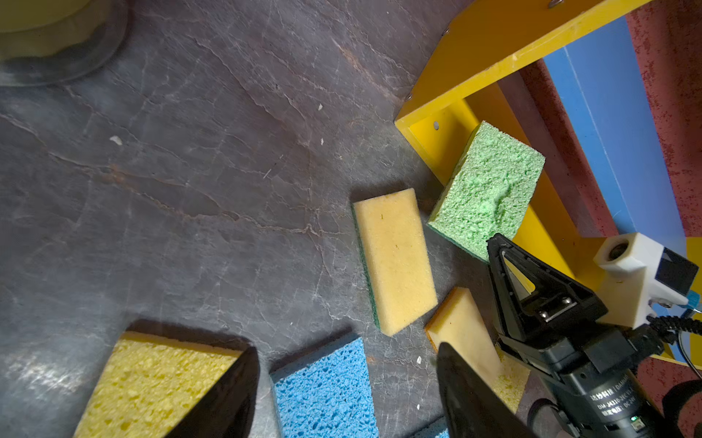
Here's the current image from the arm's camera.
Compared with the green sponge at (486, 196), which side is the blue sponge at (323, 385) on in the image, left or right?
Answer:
left
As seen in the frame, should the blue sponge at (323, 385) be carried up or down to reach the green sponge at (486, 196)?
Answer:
up
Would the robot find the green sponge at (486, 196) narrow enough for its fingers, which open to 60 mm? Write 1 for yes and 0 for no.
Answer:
0
